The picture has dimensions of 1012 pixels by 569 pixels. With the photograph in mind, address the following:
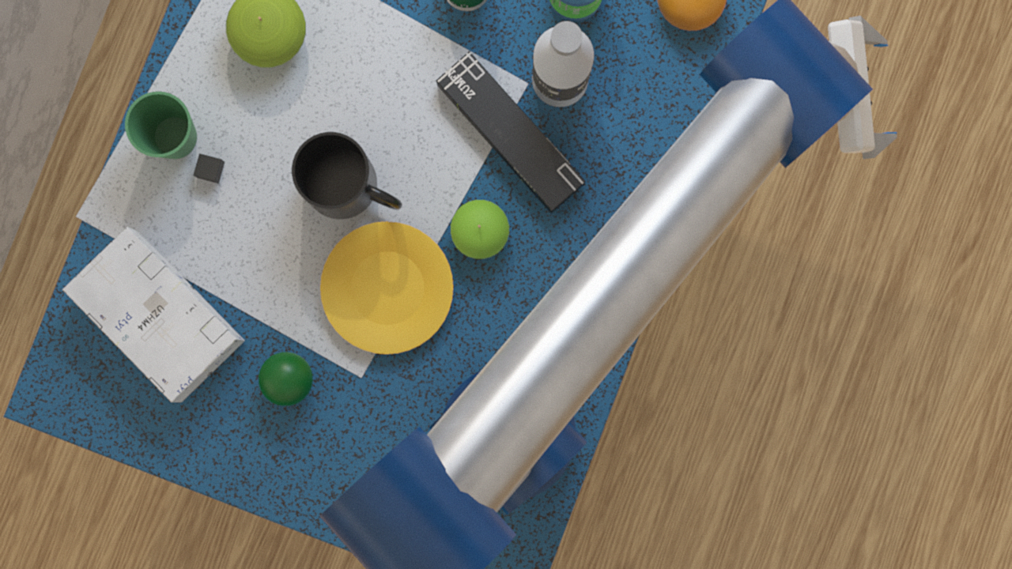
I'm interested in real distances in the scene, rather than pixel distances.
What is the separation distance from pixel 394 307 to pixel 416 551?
549 millimetres

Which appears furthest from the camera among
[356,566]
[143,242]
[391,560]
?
[356,566]

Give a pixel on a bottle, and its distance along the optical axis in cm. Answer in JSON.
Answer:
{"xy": [562, 65], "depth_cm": 176.7}

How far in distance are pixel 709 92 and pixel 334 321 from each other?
47.0cm

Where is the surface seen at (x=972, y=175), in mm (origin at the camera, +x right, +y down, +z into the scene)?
(694, -163, 2695)

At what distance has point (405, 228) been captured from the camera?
75.42 inches

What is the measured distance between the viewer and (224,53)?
1944 mm

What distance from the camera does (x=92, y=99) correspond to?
270.6cm

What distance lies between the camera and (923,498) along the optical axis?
266.7 centimetres

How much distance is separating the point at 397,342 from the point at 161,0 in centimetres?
102.2

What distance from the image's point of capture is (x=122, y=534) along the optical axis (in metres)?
2.667

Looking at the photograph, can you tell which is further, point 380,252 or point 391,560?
point 380,252

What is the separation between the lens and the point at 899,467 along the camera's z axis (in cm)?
266.9

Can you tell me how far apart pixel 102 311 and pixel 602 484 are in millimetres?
1012

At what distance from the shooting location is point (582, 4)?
1.863 m

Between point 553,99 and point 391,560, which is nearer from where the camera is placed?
point 391,560

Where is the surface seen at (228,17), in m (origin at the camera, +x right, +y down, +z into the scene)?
(-0.289, -0.278, 1.887)

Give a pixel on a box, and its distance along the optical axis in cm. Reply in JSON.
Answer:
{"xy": [153, 315], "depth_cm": 186.8}

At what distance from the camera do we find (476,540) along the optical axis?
4.649 feet
